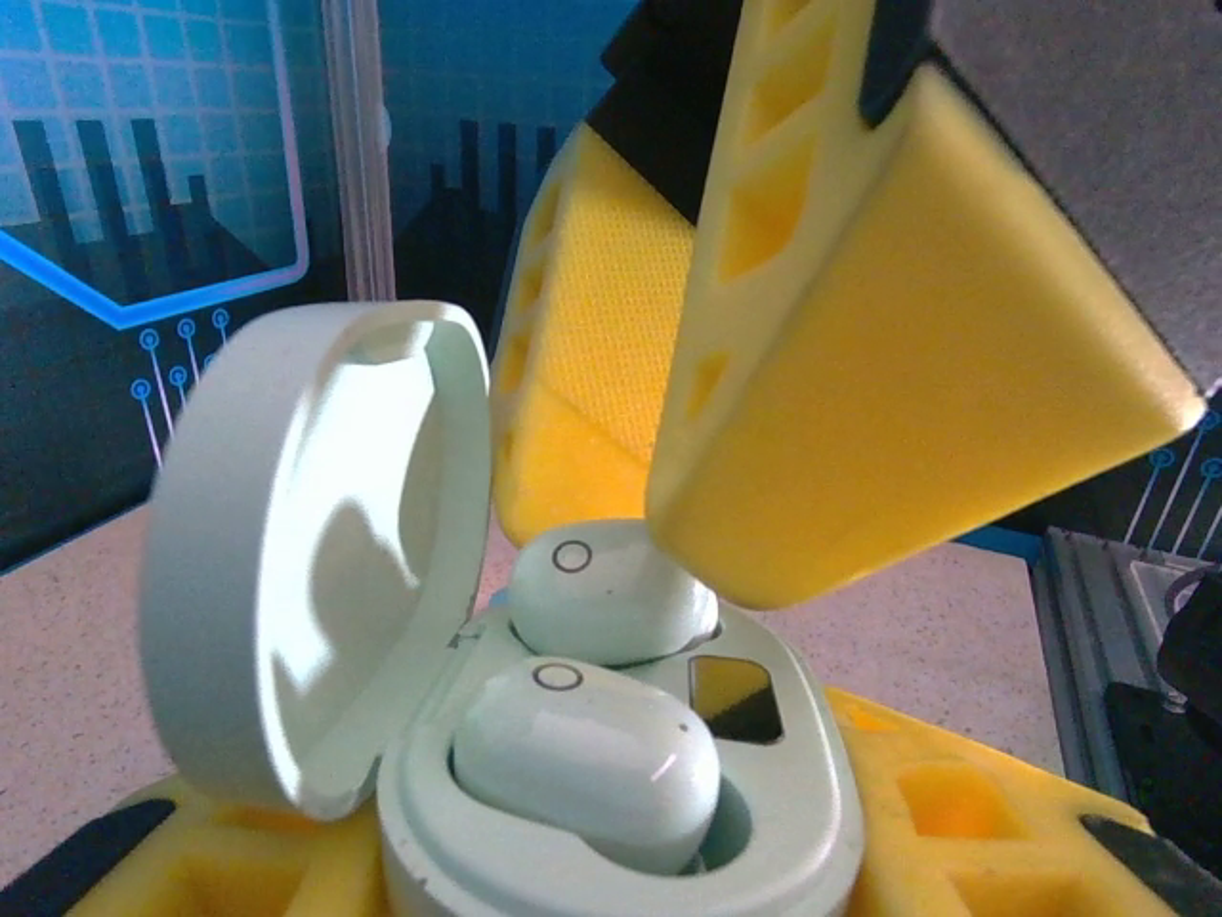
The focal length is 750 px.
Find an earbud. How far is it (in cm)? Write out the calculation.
Pixel: (575, 746)
Opposite edges: (560, 828), (627, 678)
Size in the image = sqrt((627 - 560)**2 + (828 - 678)**2) = 164 px
True size ~ 1.3 cm
Depth = focal length * true size / size in the image = 750 * 1.3 / 164 = 5.9 cm
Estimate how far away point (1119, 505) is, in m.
0.634
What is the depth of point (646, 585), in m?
0.078
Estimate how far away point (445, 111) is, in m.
0.736
